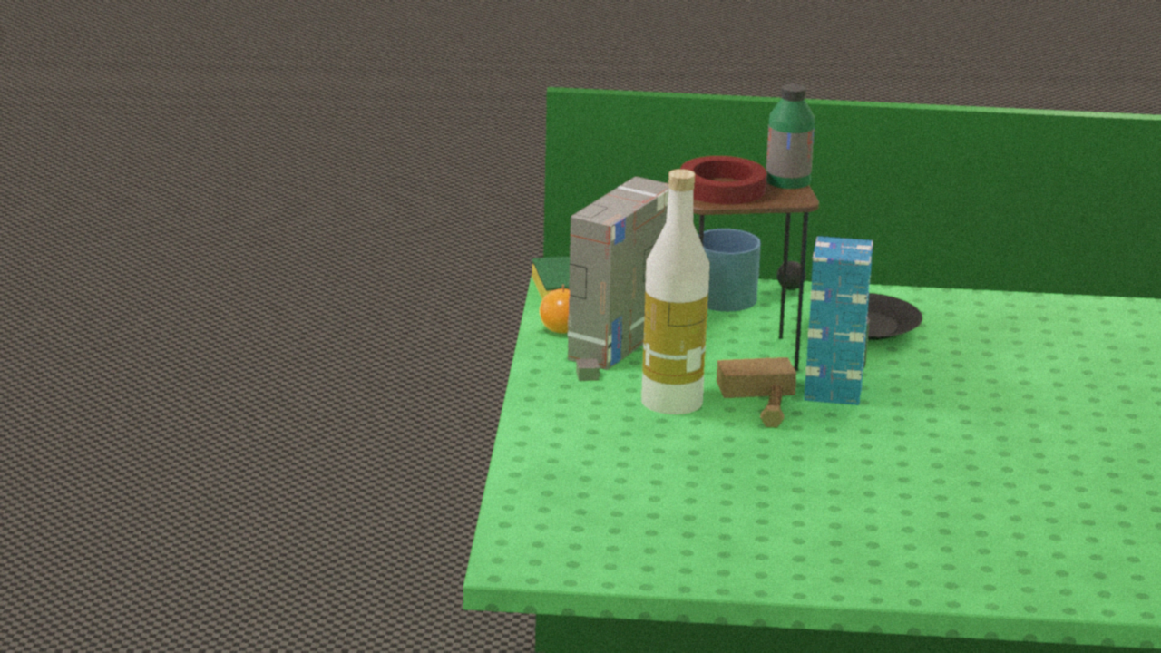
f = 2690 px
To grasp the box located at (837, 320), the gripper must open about 0.07 meters.
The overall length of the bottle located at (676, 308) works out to 0.31 meters.
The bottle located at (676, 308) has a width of 0.07 meters.
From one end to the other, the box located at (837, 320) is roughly 0.21 meters.
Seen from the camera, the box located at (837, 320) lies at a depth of 3.30 meters.
